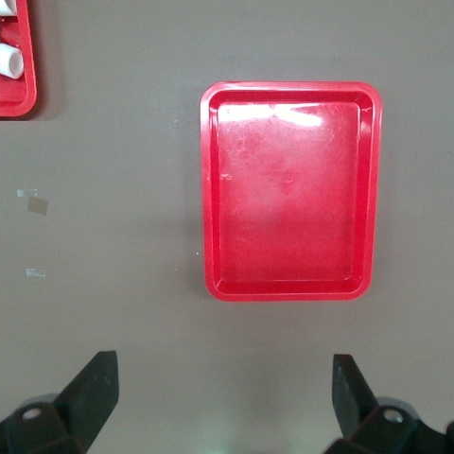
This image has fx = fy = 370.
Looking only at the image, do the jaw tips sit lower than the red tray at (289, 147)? yes
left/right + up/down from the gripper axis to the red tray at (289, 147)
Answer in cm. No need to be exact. right 7 cm, up 14 cm
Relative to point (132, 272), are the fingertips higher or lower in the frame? lower
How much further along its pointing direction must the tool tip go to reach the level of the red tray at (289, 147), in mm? 418 mm
